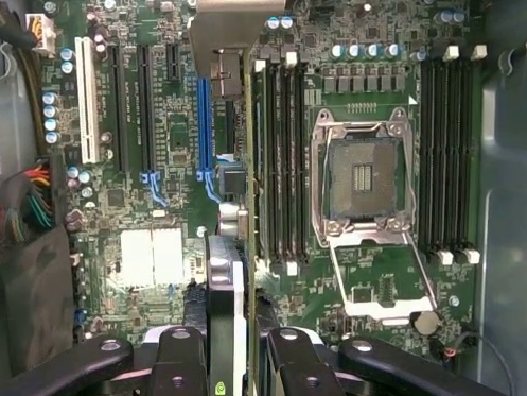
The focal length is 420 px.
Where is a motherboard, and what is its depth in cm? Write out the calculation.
Position in the image: (367, 75)
Edge pixels: (65, 163), (477, 150)
Apparent span = √((477 − 65)² + (163 − 150)²) = 412 px
Actual span ≈ 30.5 cm
Distance = focal length × actual span ÷ apparent span = 420 × 30.5 ÷ 412 = 31.1 cm
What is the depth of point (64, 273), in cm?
27.3
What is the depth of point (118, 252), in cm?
31.0
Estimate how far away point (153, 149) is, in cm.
30.0
